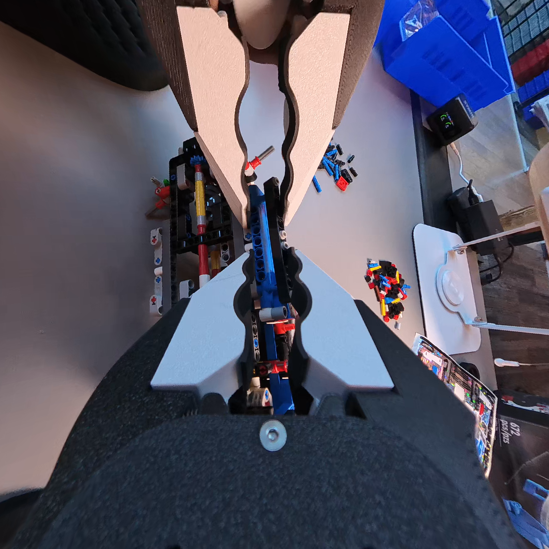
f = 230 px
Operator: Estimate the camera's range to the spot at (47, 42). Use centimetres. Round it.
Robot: The camera is 20 cm from the spot at (47, 42).
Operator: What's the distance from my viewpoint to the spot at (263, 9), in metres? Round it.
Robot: That's 0.10 m.
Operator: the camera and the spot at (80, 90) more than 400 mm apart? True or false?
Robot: False.
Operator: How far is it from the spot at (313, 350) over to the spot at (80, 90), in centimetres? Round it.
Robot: That's roughly 30 cm.
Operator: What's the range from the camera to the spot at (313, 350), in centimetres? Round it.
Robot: 7 cm from the camera.
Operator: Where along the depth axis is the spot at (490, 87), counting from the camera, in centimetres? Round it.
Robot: 47 cm from the camera.
